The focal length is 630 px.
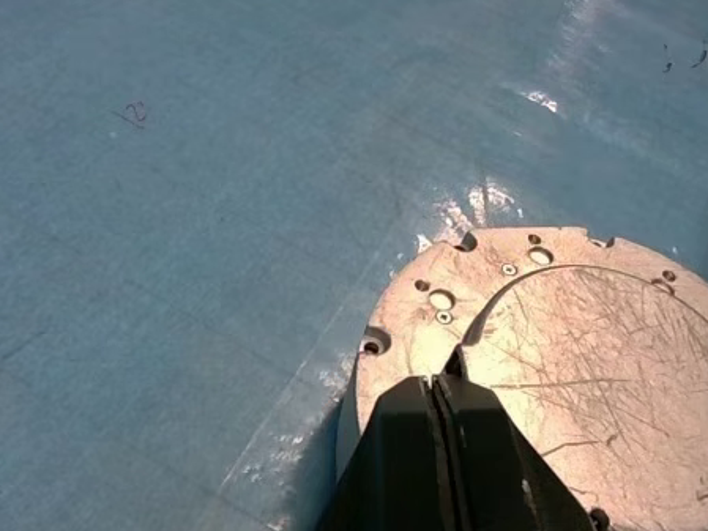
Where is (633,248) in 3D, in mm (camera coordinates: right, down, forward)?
(63, -4, 139)

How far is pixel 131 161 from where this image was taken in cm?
17.5

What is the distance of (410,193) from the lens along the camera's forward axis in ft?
0.65

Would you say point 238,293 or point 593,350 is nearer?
point 593,350

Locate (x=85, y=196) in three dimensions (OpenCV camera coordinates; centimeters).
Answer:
(-6.9, -1.8, 16.4)

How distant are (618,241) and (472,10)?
0.18 metres

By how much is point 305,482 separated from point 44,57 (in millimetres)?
151

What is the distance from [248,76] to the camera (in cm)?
21.5

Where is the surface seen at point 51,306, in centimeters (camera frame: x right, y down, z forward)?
(-6.8, 0.9, 14.1)

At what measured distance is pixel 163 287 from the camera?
0.15 m

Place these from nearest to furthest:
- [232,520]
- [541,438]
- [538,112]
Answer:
[541,438] < [232,520] < [538,112]

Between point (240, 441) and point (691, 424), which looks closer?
point (691, 424)

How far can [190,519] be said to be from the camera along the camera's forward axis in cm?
11.9

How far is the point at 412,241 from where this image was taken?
0.18 metres

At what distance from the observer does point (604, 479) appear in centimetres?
9.5

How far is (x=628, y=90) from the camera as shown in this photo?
27.6 cm

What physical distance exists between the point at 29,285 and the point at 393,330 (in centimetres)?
8.7

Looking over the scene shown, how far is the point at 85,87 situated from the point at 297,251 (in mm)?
83

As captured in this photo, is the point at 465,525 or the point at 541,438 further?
the point at 541,438

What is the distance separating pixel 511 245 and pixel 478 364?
3.6cm

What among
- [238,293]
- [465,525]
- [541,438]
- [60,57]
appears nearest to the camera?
[465,525]

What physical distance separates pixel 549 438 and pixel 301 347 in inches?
2.72

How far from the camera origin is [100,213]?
0.16 metres
